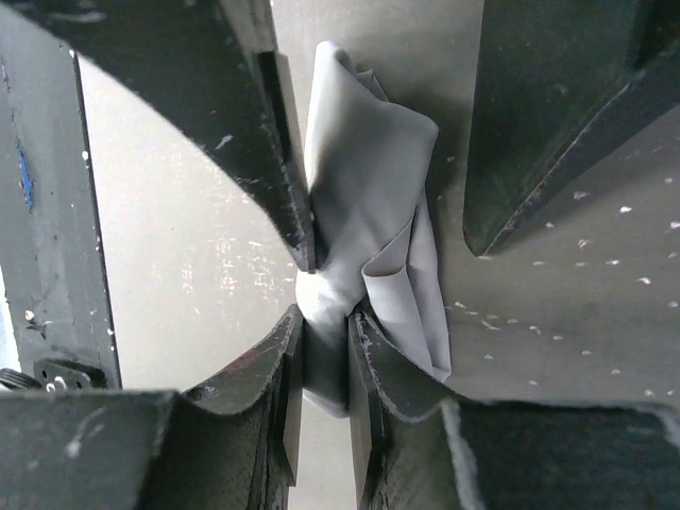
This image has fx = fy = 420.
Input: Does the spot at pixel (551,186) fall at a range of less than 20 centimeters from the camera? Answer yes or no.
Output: yes
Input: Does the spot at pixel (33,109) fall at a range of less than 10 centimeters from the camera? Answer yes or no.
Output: no
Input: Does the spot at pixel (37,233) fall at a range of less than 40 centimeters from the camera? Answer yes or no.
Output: yes
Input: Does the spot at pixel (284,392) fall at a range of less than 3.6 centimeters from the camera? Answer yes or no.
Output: no
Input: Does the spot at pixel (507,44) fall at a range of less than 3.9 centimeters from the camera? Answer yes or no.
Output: no
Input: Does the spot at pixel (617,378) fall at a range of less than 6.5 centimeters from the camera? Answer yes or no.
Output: no
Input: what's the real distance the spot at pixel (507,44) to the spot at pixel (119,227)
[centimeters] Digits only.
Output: 21
